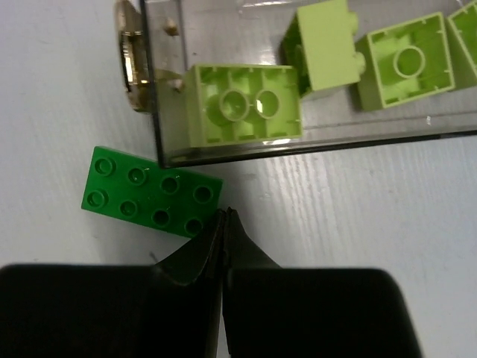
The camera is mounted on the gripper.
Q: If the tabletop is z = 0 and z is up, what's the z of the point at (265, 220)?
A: Its height is 0.0 centimeters.
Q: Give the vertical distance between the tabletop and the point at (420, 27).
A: It's 2.1 centimeters up.
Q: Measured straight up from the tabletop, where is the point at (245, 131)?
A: It's 1.9 centimeters up.
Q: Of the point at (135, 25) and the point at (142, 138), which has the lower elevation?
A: It's the point at (142, 138).
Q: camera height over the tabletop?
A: It's 14.9 centimeters up.
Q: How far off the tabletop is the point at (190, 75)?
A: Its height is 3.1 centimeters.
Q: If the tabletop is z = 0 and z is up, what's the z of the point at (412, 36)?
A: It's 1.7 centimeters up.
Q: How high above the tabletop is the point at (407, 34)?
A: Its height is 1.7 centimeters.
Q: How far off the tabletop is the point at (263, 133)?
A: Its height is 1.9 centimeters.
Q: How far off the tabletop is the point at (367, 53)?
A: Its height is 2.4 centimeters.
